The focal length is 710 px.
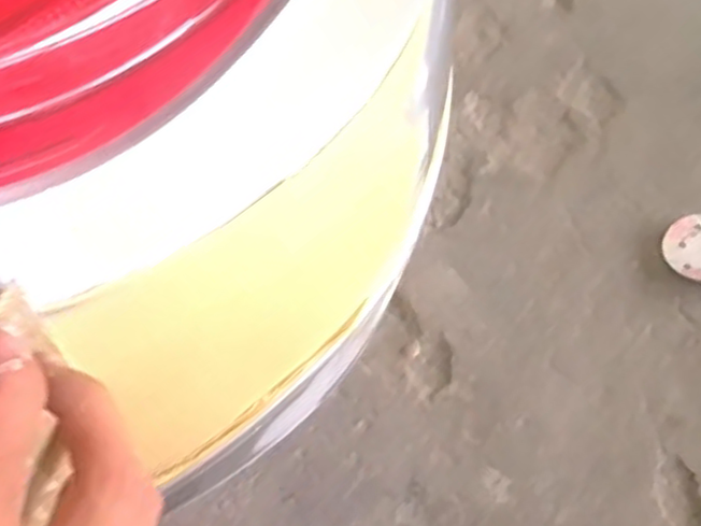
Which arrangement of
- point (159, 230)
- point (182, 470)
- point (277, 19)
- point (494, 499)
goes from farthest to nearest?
point (494, 499) → point (182, 470) → point (277, 19) → point (159, 230)

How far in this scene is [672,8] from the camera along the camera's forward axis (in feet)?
4.10

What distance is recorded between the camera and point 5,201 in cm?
22.1

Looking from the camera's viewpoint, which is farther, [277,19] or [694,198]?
[694,198]

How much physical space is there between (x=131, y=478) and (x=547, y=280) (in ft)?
2.72

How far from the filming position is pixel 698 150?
3.549ft

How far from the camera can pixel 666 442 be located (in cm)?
83.6

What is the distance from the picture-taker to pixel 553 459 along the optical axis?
832 millimetres

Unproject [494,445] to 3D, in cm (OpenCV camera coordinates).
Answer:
(17.5, 22.2, 85.2)

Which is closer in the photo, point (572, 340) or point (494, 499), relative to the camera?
point (494, 499)

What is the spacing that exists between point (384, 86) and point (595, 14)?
3.535 feet

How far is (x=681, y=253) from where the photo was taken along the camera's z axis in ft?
3.16

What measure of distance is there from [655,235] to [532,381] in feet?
0.99

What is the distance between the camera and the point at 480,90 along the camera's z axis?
3.846 ft

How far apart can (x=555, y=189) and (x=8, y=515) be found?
3.175 ft

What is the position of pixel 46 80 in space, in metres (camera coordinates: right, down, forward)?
(-0.087, -0.052, 0.214)

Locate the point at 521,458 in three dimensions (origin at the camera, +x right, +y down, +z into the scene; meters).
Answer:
(0.206, 0.235, 0.837)

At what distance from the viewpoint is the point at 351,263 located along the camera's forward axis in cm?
37.4

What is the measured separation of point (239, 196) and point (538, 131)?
3.049 feet

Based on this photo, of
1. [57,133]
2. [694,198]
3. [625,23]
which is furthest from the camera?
[625,23]

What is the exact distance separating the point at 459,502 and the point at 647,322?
1.158ft

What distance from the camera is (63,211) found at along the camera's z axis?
23.5 centimetres

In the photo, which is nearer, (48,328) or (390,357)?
(48,328)
